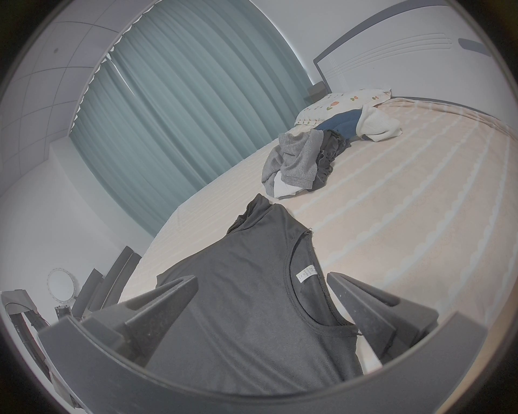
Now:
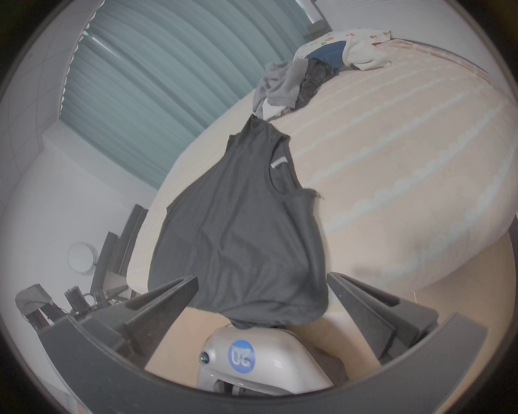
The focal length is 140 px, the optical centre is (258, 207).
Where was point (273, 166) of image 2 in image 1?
[299, 278]
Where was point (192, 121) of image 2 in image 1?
[195, 174]
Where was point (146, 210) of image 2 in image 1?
[137, 256]
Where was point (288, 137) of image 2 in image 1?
[310, 233]
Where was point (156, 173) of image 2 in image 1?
[153, 219]
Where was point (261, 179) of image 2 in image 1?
[282, 290]
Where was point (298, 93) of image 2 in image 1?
[316, 172]
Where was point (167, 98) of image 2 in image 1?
[173, 148]
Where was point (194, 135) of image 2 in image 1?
[196, 188]
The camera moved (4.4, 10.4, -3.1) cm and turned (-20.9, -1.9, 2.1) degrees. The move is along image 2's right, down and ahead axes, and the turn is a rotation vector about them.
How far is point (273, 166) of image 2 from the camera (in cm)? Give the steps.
Same point in image 1: (299, 278)
Lens distortion: too large to triangulate
Depth by eye ≈ 26.0 cm
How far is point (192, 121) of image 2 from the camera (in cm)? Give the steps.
Same point in image 1: (195, 174)
Lens distortion: too large to triangulate
Depth by eye ≈ 144.0 cm
